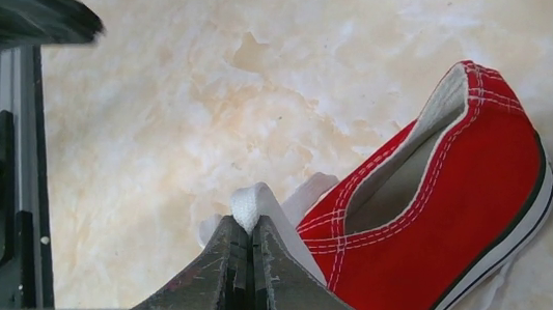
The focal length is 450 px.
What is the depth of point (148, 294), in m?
0.318
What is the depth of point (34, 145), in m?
0.493
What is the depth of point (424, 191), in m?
0.172
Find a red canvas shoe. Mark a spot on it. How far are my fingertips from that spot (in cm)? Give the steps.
Where the fingertips would meet: at (249, 225), depth: about 14.9 cm
Red canvas shoe: at (437, 209), depth: about 17.3 cm
Ahead = object depth - fingertip depth = 17.3 - 14.9 = 2.4 cm
Right of the fingertips: about 7.2 cm
Down from the fingertips: about -0.3 cm
Distance = sqrt(ahead^2 + right^2 + down^2) = sqrt(2.4^2 + 7.2^2 + (-0.3)^2) = 7.6 cm
